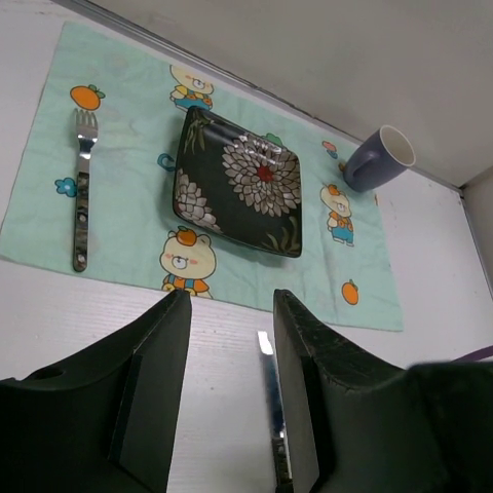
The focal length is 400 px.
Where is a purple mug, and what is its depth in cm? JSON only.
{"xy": [384, 156], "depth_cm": 63.1}
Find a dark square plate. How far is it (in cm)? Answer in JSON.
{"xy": [236, 180], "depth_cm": 56.2}
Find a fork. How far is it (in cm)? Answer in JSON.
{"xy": [85, 118], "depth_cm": 47.2}
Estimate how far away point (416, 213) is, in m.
0.797
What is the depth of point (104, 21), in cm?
56.6
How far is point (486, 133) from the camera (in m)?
0.828
